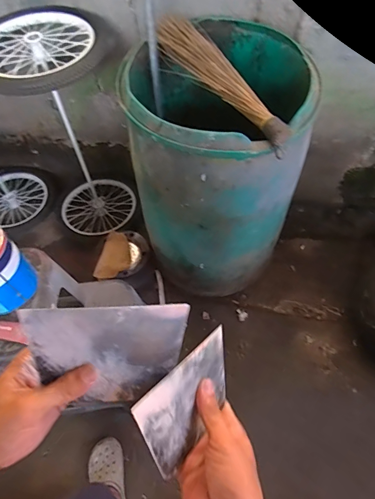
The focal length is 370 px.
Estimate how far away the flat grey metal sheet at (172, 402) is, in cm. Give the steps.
Opposite edges: (130, 413), (222, 326)
Physical span ≈ 13.1 cm
Span in the image = √((222 - 130)² + (413 - 326)²) = 127 px
Depth = focal length × physical span / span in the image = 370 × 13.1 / 127 = 38.2 cm
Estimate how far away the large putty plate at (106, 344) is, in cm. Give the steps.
Opposite edges: (17, 314), (190, 308)
Physical span ≈ 16.2 cm
Span in the image = √((190 - 17)² + (314 - 308)²) = 173 px
Depth = focal length × physical span / span in the image = 370 × 16.2 / 173 = 34.6 cm
